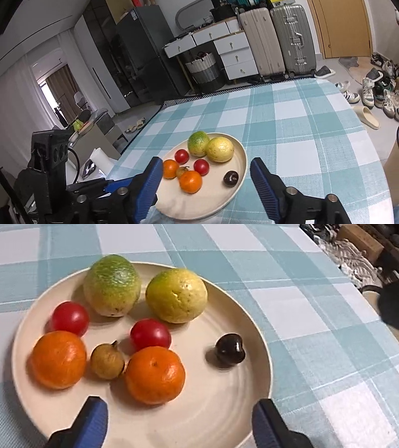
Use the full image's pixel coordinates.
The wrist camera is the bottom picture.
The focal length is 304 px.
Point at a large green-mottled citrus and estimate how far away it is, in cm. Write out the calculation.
Position in the image: (112, 285)
Edge pixels: (94, 312), (129, 261)
Apparent size = √((129 - 94)² + (312 - 261)²) = 62 px
Actual size ≈ 5.1 cm
Distance from the camera = focal length · actual size / apparent size = 304 · 5.1 / 62 = 25.0 cm
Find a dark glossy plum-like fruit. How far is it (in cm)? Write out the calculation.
Position in the image: (226, 350)
Edge pixels: (225, 333), (233, 365)
Apparent size = √((233 - 225)² + (365 - 333)²) = 33 px
Actual size ≈ 2.7 cm
Distance from the camera = focal length · actual size / apparent size = 304 · 2.7 / 33 = 24.9 cm
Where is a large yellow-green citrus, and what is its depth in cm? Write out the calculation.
Position in the image: (176, 295)
Edge pixels: (151, 310), (202, 281)
Apparent size = √((202 - 151)² + (310 - 281)²) = 59 px
Actual size ≈ 4.9 cm
Distance from the camera = focal length · actual size / apparent size = 304 · 4.9 / 59 = 25.2 cm
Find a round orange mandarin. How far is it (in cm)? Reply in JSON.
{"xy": [59, 359], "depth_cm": 18.9}
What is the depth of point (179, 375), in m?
0.203
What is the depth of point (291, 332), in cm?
30.4
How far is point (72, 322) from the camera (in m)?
0.221
